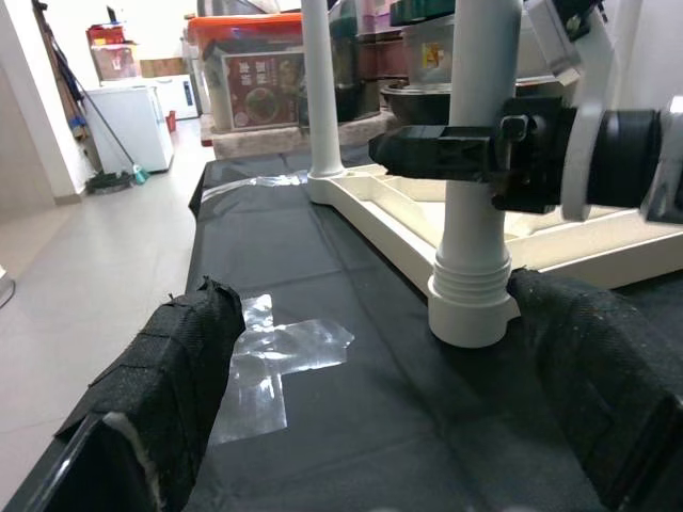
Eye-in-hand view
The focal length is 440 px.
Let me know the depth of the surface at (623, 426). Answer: Approx. 0.066 m.
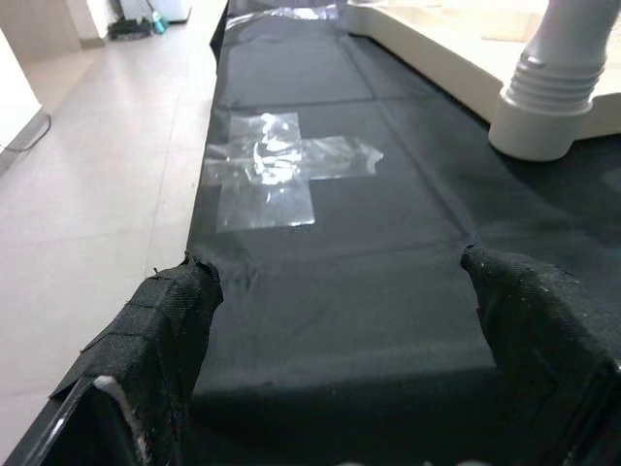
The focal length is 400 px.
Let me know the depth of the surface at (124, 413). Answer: Approx. 0.060 m.
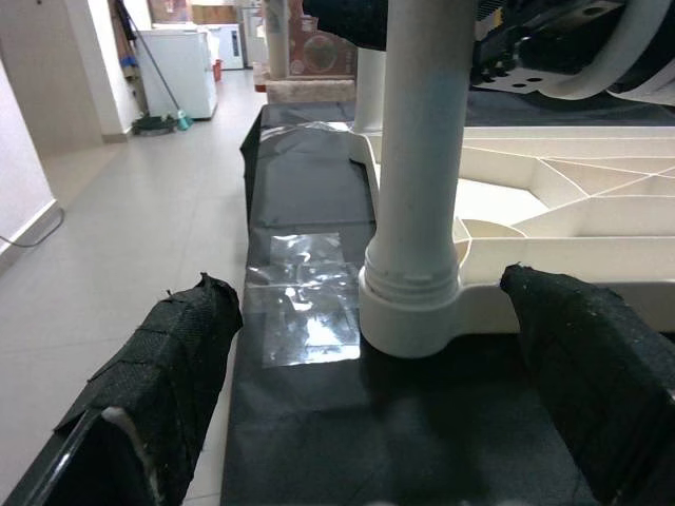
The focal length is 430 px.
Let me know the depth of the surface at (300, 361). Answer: Approx. 0.236 m.
